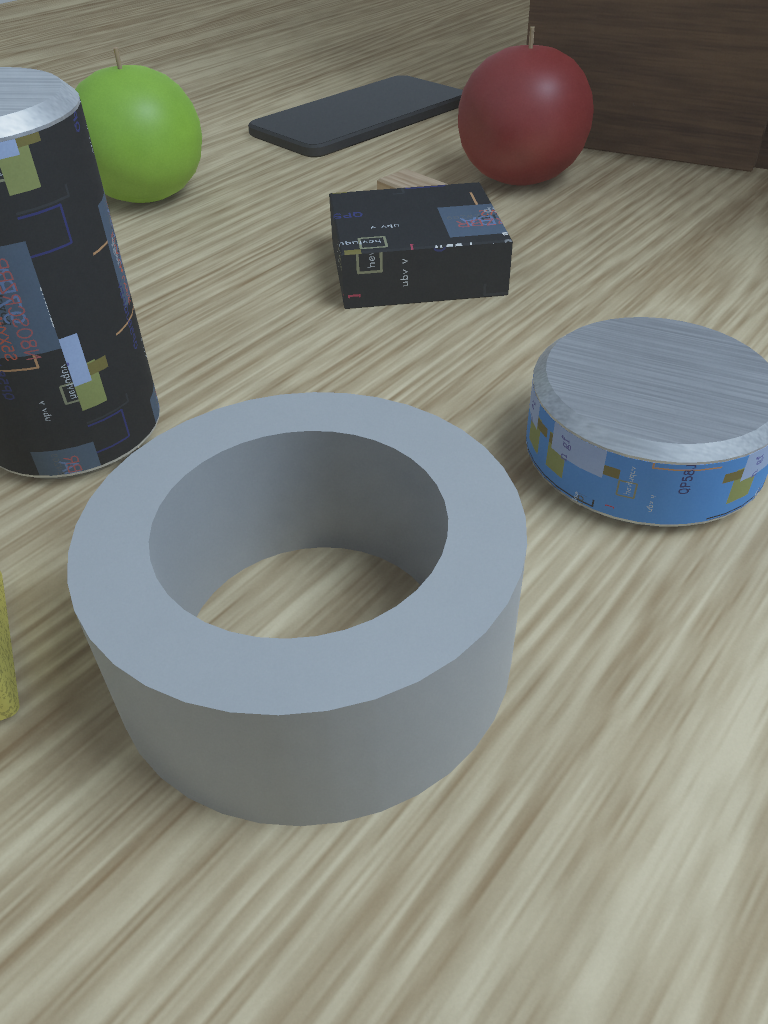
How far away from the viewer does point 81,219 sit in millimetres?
248

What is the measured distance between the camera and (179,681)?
0.565 feet

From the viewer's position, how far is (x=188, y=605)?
24.1 centimetres

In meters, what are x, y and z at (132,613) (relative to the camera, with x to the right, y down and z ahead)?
(-0.058, 0.023, 0.186)

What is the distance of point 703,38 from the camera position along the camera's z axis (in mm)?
460

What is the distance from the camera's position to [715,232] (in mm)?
436

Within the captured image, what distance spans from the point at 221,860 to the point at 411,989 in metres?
0.052

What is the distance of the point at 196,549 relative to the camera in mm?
238

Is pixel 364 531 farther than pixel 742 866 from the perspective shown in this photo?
Yes

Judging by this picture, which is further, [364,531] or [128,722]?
[364,531]

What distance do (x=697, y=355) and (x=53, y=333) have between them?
0.708 ft

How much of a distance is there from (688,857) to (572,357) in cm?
16.5

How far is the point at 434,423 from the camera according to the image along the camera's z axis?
0.777 feet

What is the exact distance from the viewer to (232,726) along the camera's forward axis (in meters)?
0.170

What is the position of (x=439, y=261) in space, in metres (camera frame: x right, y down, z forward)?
(0.026, -0.115, 0.374)

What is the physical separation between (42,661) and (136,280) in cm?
23.9

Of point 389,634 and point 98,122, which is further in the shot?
point 98,122
